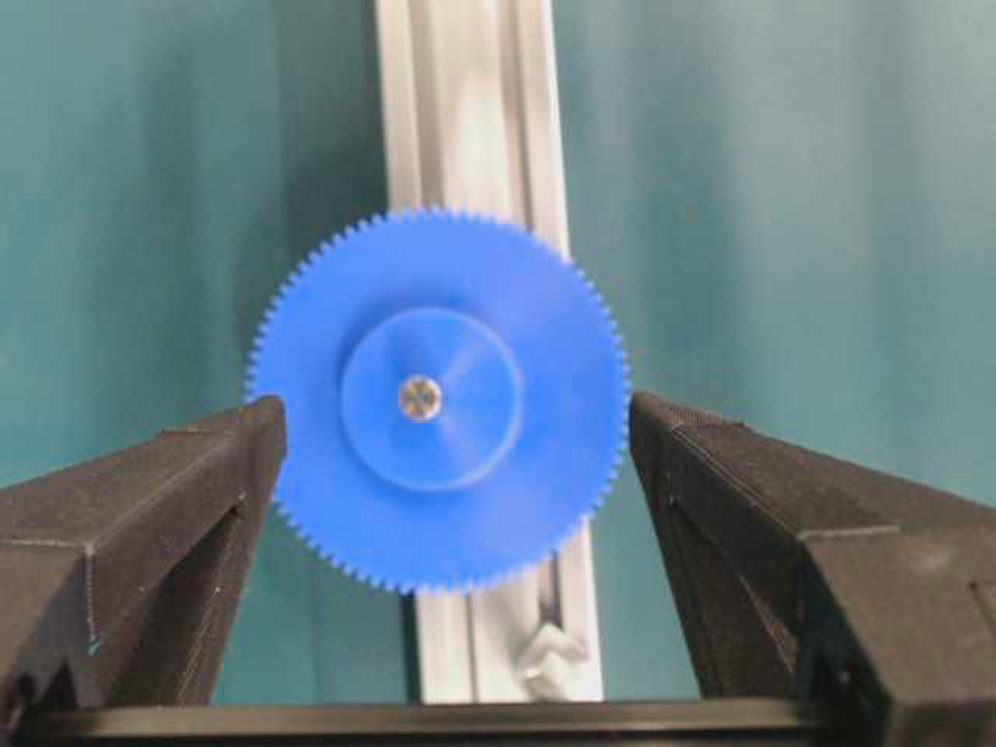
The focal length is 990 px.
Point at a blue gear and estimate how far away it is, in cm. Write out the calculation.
Location: (438, 403)
Endpoints: (392, 216), (493, 582)
Size in the image = √((493 − 392)² + (582 − 216)²) = 380 px
Real size ≈ 12.3 cm
Distance from the camera = focal length × real size / size in the image = 990 × 12.3 / 380 = 32.0 cm
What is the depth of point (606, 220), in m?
0.367
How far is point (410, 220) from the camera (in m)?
0.324
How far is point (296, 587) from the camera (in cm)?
37.2
